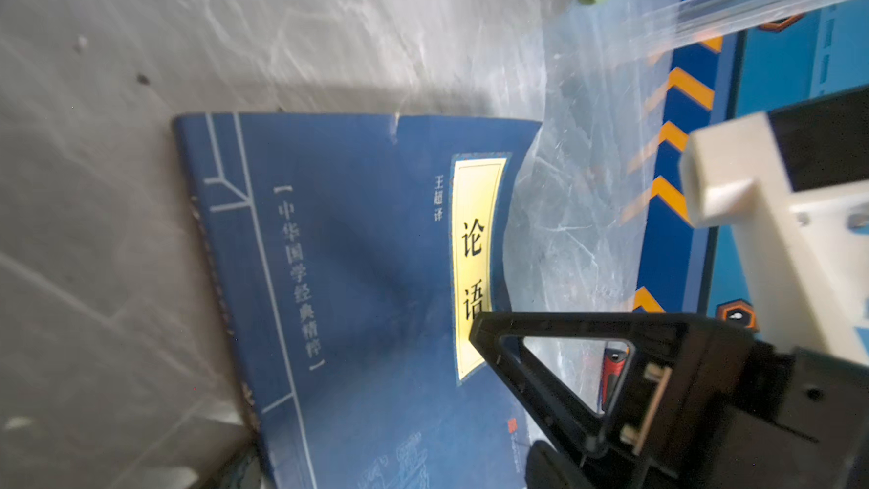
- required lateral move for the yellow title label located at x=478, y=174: Right
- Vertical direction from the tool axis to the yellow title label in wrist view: Up
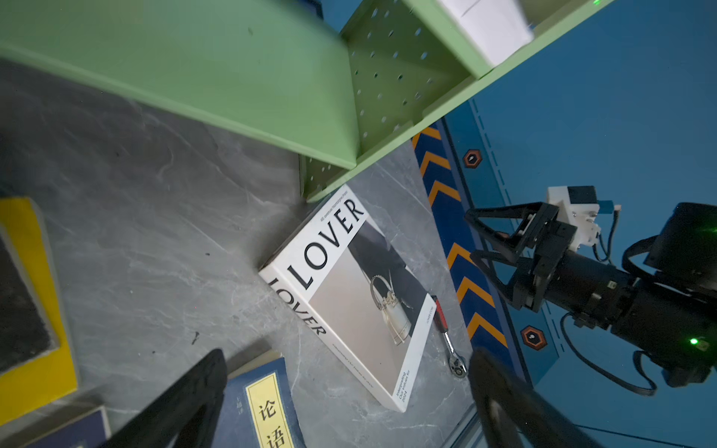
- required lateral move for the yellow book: Left
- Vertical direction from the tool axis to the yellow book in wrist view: Down
